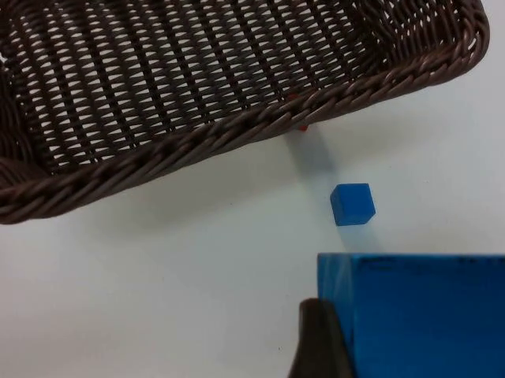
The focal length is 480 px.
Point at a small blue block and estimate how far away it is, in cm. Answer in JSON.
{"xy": [351, 200], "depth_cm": 41.6}
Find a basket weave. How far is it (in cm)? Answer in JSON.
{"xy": [311, 62], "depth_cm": 44.8}
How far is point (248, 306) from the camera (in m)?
0.394
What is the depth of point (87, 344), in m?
0.363
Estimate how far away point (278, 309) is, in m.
0.397
